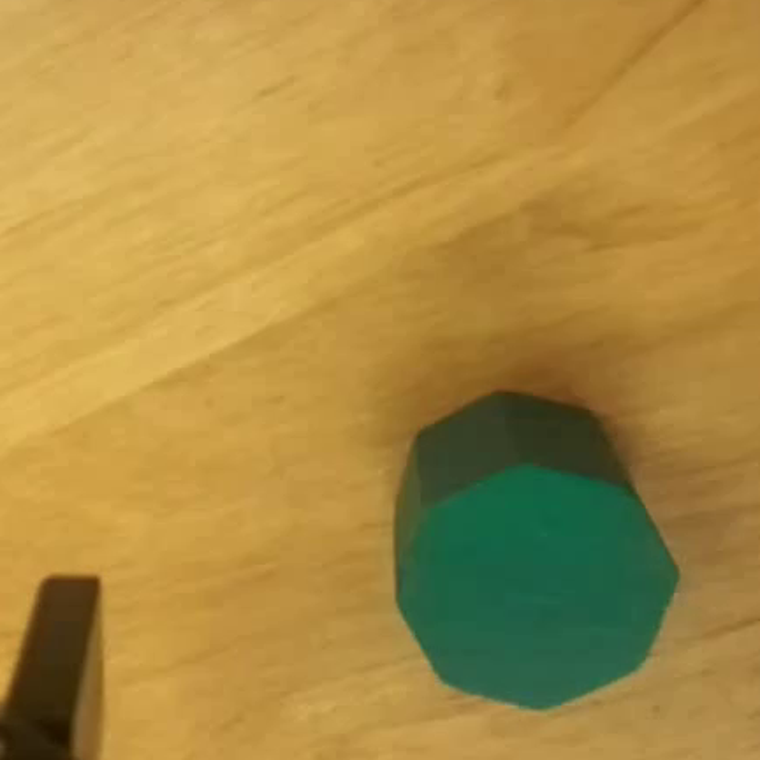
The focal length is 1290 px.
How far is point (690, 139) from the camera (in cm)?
20.0
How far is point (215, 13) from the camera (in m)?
0.204
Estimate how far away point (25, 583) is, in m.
0.246
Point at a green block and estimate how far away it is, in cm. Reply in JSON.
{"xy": [535, 560], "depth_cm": 18.3}
